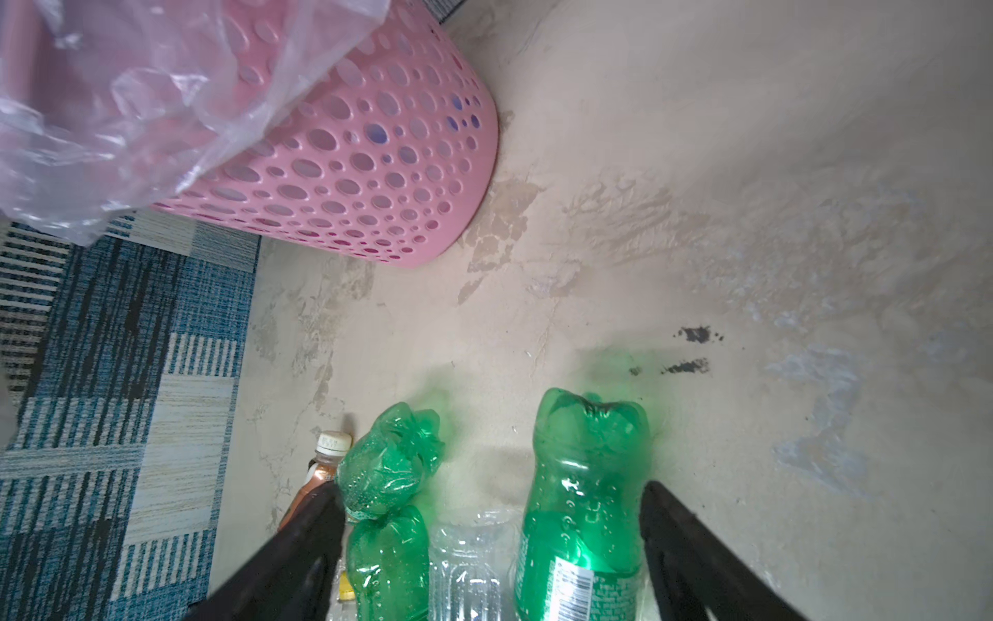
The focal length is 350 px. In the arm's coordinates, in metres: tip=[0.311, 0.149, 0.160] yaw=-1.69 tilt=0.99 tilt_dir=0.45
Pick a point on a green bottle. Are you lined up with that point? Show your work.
Green bottle: at (581, 542)
Where the gripper would land if lowered vertically: (614, 473)
Error right in the picture ≈ -0.015 m
Error up in the picture ≈ -0.027 m
Picture right, in the arm's axes = (cos(yaw), sin(yaw)) = (cos(-1.69), sin(-1.69)) = (-0.119, -0.993)
Picture up, in the arm's axes = (-sin(yaw), cos(yaw)) = (0.993, -0.119)
Move = error right × picture right + error up × picture up = -0.015 × (-0.119, -0.993) + (-0.027) × (0.993, -0.119) = (-0.025, 0.018) m
New position = tip + move = (0.311, 0.149) + (-0.025, 0.018) = (0.286, 0.167) m
Length of the move = √((-0.025)² + 0.018²) = 0.031 m
Lined up (within 0.02 m)? 0.031 ≥ 0.02, so no
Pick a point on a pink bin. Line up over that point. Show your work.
Pink bin: at (363, 179)
Where the gripper would land if lowered vertically: (614, 473)
Error right in the picture ≈ -0.124 m
Error up in the picture ≈ 0.169 m
Picture right, in the arm's axes = (cos(yaw), sin(yaw)) = (cos(-1.69), sin(-1.69)) = (-0.119, -0.993)
Picture up, in the arm's axes = (-sin(yaw), cos(yaw)) = (0.993, -0.119)
Move = error right × picture right + error up × picture up = -0.124 × (-0.119, -0.993) + 0.169 × (0.993, -0.119) = (0.183, 0.103) m
New position = tip + move = (0.311, 0.149) + (0.183, 0.103) = (0.494, 0.252) m
Length of the move = √(0.183² + 0.103²) = 0.210 m
Lined up already (within 0.02 m)? 0.210 ≥ 0.02, so no
